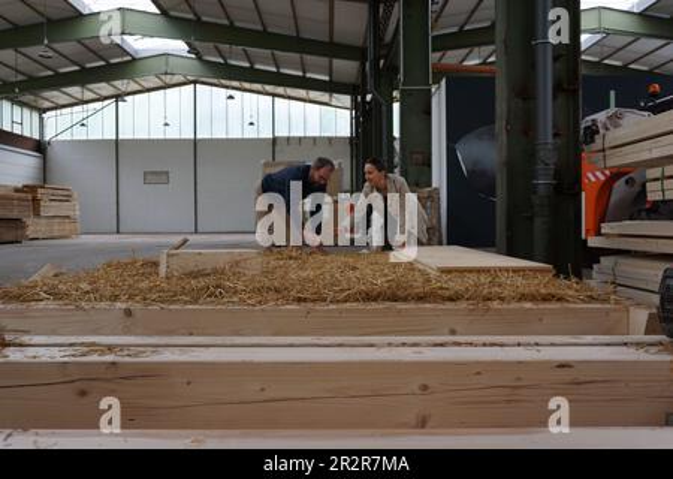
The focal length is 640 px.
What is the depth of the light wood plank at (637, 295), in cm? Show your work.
Opposite edges: (616, 292), (658, 301)
True span: about 22.0 cm
Span in pixels = sqrt((658 - 616)^2 + (301 - 292)^2) = 43 px
Distance from the camera = focal length * true span / span in pixels = 640 * 22.0 / 43 = 327.4 cm
